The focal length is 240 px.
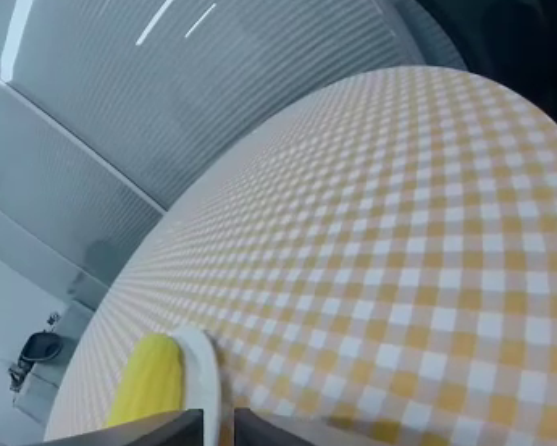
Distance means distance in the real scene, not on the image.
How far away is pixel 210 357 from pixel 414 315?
126 mm

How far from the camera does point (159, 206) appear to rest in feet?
3.448

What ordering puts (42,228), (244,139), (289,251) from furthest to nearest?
(42,228) → (244,139) → (289,251)

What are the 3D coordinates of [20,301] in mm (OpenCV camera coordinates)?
(-2590, 635, 1512)

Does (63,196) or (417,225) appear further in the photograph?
(63,196)

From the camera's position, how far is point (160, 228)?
690mm

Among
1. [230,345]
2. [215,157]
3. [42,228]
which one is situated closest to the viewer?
[230,345]

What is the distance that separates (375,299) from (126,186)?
3.778ft

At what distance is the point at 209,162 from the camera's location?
921mm

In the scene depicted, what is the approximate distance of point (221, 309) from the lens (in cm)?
19.6

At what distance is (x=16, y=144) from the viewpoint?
816 mm

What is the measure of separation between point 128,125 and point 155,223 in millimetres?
493

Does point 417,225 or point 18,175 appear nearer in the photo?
point 417,225

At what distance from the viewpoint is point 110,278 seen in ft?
4.846

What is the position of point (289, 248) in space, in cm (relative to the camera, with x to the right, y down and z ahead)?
(0.9, 2.0, 20.0)

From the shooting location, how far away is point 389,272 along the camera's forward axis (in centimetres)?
12.8

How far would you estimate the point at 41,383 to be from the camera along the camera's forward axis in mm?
1115

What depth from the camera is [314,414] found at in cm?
9.0

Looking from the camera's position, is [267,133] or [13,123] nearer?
[267,133]

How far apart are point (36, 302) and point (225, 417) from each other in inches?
115.87

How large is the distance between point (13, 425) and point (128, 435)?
10.009 ft

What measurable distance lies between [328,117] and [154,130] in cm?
73.1

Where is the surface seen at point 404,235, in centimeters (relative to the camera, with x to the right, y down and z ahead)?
(7.2, 0.4, 14.0)
